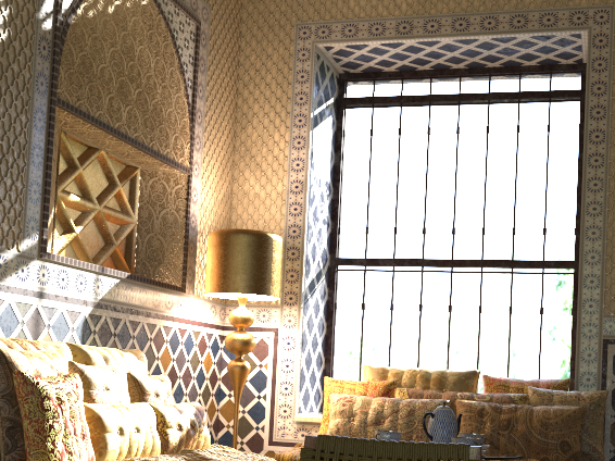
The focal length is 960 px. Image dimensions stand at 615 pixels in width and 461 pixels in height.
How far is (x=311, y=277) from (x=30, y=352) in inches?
178

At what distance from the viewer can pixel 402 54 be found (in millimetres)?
10661

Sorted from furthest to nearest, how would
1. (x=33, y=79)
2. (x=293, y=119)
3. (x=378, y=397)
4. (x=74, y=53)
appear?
(x=293, y=119) > (x=378, y=397) > (x=74, y=53) > (x=33, y=79)

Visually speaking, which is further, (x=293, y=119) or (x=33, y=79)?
(x=293, y=119)

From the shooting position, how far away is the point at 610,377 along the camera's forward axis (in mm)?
9015

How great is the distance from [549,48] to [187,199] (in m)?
4.08

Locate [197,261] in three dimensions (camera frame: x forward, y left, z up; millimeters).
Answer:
(9644, 1097, -313)

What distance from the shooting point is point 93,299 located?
7.72 metres

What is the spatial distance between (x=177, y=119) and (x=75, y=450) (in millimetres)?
4098

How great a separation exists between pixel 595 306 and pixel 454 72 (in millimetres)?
3271

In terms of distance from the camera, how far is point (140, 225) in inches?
355

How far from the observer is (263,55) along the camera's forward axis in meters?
10.7

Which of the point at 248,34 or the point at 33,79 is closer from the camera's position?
the point at 33,79

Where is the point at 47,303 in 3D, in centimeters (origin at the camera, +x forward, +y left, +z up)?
(710, 191, -54)

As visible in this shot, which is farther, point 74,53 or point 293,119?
point 293,119

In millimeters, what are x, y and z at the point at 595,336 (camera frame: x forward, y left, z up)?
(9120, -2774, -1013)

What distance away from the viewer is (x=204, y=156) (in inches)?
387

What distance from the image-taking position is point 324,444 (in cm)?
320

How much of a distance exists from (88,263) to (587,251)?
473 cm

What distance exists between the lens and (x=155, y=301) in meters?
8.76

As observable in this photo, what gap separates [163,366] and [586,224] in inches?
168

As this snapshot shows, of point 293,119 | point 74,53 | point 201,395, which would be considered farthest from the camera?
point 293,119

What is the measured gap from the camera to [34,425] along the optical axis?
225 inches
